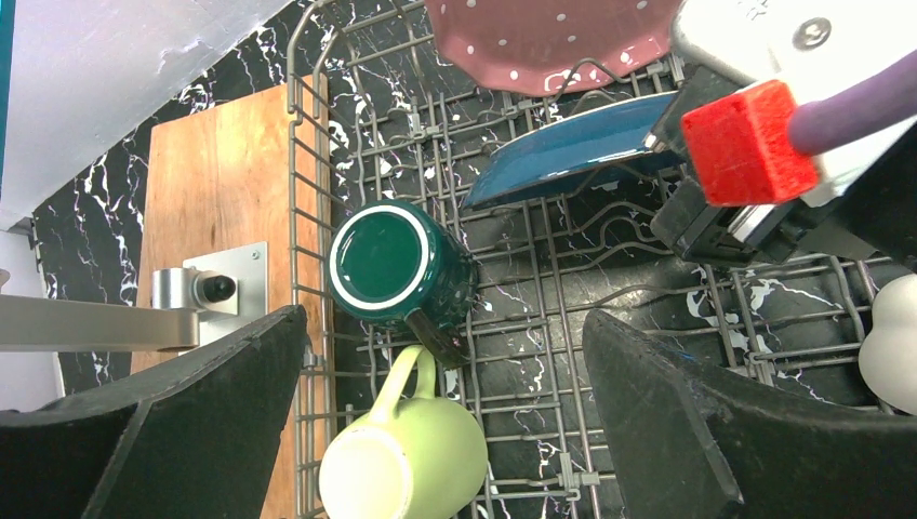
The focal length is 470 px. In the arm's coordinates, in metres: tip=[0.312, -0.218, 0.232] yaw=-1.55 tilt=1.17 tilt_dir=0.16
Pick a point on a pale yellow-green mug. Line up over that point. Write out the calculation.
Pale yellow-green mug: pixel (402, 470)
Spot straight below the gripper: (534, 363)
Gap right in the image ≈ -0.055 m
Gap up in the image ≈ -0.062 m
Image right, in the arm's axes = (cos(yaw), sin(yaw)) = (cos(-1.55), sin(-1.55)) = (0.021, -1.000)
Image up, in the arm's axes = (-sin(yaw), cos(yaw)) = (1.000, 0.021)
Move = gap right * image right + gap up * image up = -0.055 * (0.021, -1.000) + (-0.062) * (1.000, 0.021) = (-0.063, 0.054) m
Goal = tip + move = (0.312, -0.218) + (-0.063, 0.054) = (0.249, -0.164) m
Length of the move = sqrt((-0.063)^2 + 0.054^2) = 0.083 m
Already lined up (within 0.02 m)? 0.083 >= 0.02, so no
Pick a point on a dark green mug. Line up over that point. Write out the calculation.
Dark green mug: pixel (402, 273)
Spot straight below the gripper: (534, 363)
Gap right in the image ≈ -0.066 m
Gap up in the image ≈ 0.049 m
Image right, in the arm's axes = (cos(yaw), sin(yaw)) = (cos(-1.55), sin(-1.55)) = (0.021, -1.000)
Image up, in the arm's axes = (-sin(yaw), cos(yaw)) = (1.000, 0.021)
Move = gap right * image right + gap up * image up = -0.066 * (0.021, -1.000) + 0.049 * (1.000, 0.021) = (0.048, 0.067) m
Goal = tip + move = (0.312, -0.218) + (0.048, 0.067) = (0.360, -0.151) m
Length of the move = sqrt(0.048^2 + 0.067^2) = 0.082 m
Already lined up (within 0.02 m)? 0.082 >= 0.02, so no
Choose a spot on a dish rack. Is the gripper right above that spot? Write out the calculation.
Dish rack: pixel (772, 319)
Spot straight below the gripper: (534, 363)
Gap right in the image ≈ 0.157 m
Gap up in the image ≈ 0.024 m
Image right, in the arm's axes = (cos(yaw), sin(yaw)) = (cos(-1.55), sin(-1.55)) = (0.021, -1.000)
Image up, in the arm's axes = (-sin(yaw), cos(yaw)) = (1.000, 0.021)
Move = gap right * image right + gap up * image up = 0.157 * (0.021, -1.000) + 0.024 * (1.000, 0.021) = (0.027, -0.156) m
Goal = tip + move = (0.312, -0.218) + (0.027, -0.156) = (0.339, -0.374) m
Length of the move = sqrt(0.027^2 + (-0.156)^2) = 0.158 m
Lined up (within 0.02 m)? 0.158 >= 0.02, so no
